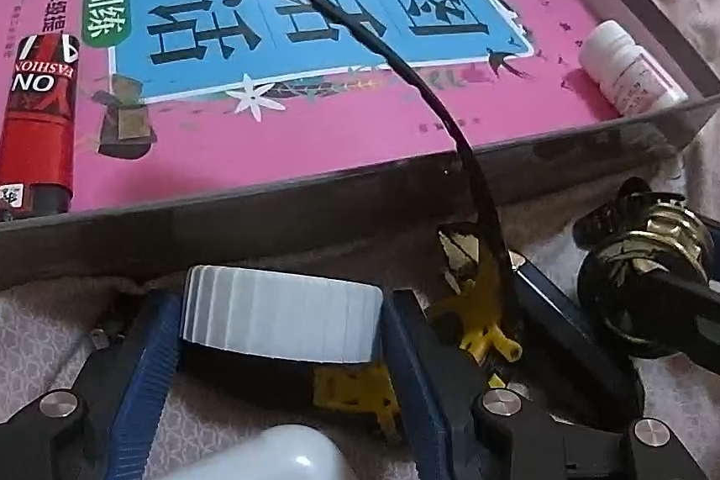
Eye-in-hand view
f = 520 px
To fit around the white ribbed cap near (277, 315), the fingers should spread 2 centimeters.
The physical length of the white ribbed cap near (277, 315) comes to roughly 4 centimeters.
